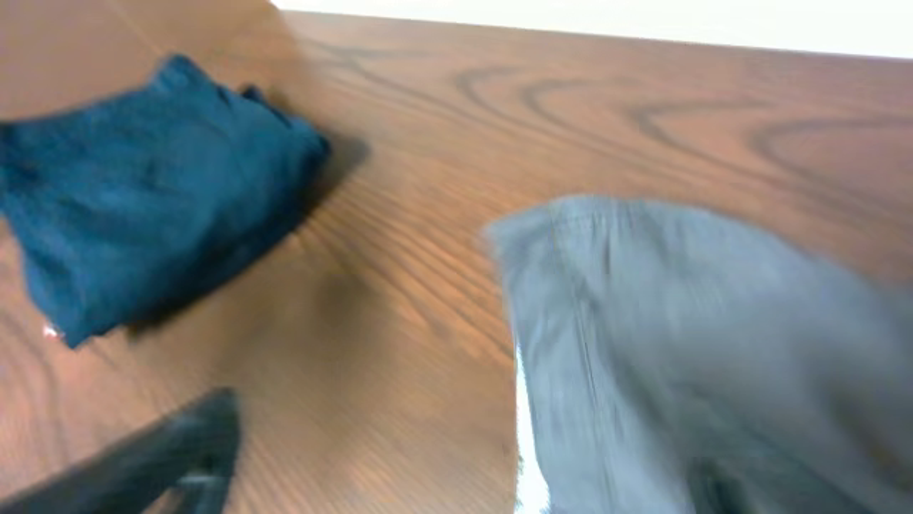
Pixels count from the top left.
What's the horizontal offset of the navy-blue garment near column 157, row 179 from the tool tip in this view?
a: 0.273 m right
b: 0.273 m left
b

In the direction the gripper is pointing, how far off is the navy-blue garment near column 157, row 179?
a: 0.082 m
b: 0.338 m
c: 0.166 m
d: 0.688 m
b

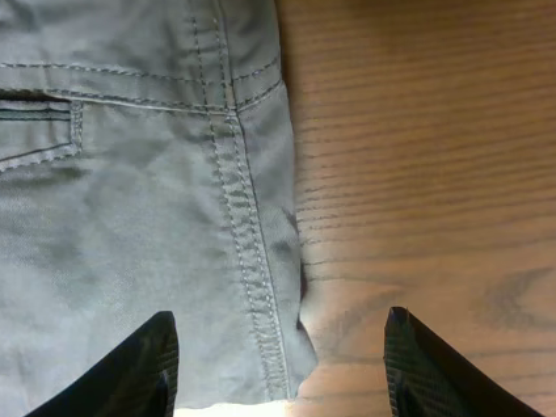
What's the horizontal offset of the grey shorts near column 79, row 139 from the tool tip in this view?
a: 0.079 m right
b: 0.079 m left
b

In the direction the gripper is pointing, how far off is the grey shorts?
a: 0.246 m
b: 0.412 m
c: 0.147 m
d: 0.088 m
d

